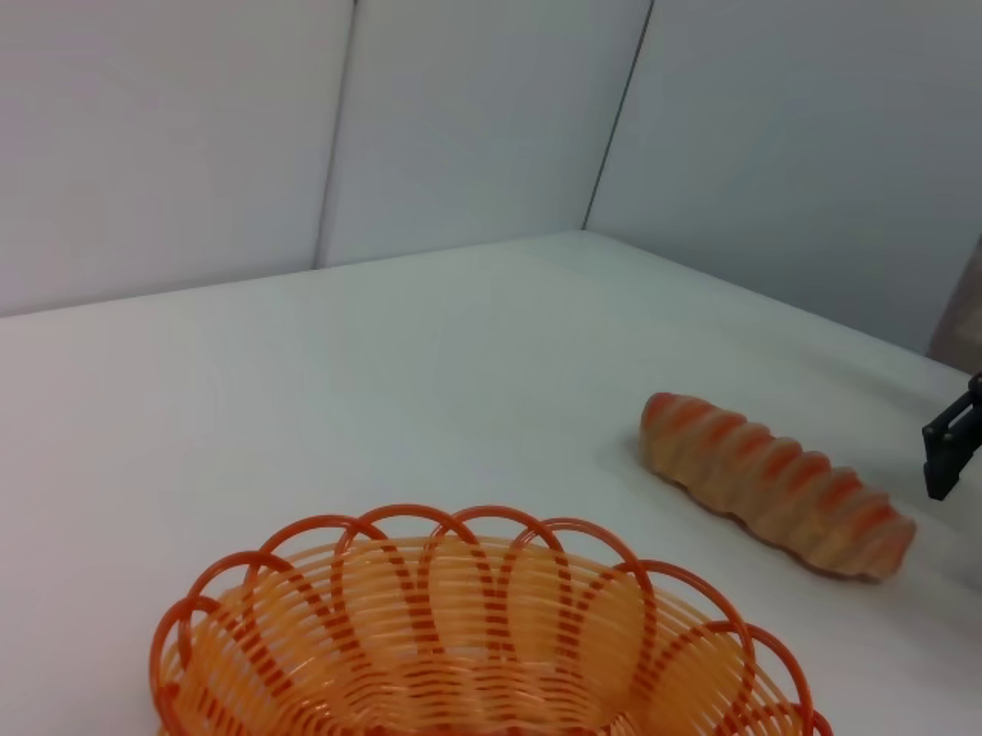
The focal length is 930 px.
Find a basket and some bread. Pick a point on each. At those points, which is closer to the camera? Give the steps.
Basket: pixel (458, 632), depth ≈ 32.1 cm
Bread: pixel (809, 506), depth ≈ 43.1 cm
Compare the depths: 32.1 < 43.1
Closer: basket
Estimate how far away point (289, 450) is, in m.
0.42
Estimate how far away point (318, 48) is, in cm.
56.6
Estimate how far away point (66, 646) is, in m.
0.28
